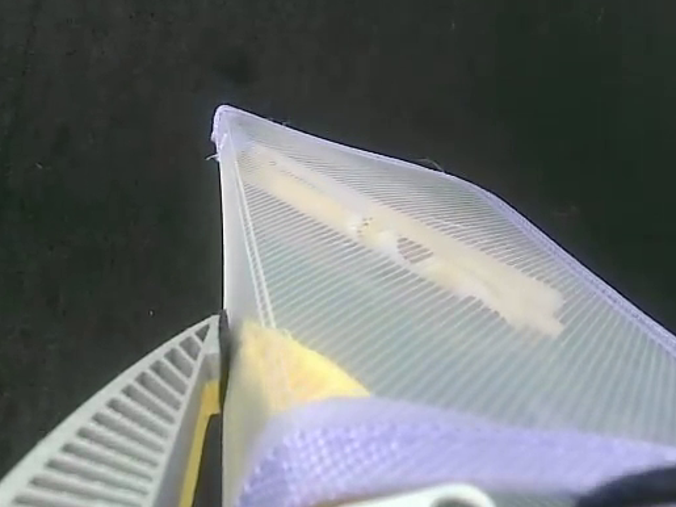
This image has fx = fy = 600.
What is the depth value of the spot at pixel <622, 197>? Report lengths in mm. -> 306 millimetres
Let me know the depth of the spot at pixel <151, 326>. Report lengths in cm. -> 26 centimetres
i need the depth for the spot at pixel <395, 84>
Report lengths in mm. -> 279 millimetres
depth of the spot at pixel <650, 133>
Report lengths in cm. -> 31 centimetres
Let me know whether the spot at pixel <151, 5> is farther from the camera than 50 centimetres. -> no
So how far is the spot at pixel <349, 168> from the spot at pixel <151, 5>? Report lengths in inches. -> 4 inches
